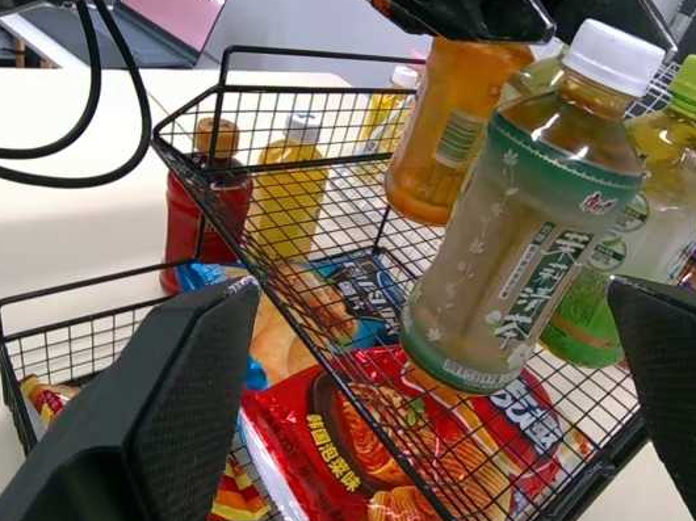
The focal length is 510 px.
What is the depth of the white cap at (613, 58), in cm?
15.8
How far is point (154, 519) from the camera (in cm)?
6.1
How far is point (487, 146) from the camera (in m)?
0.174
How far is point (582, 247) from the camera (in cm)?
17.5
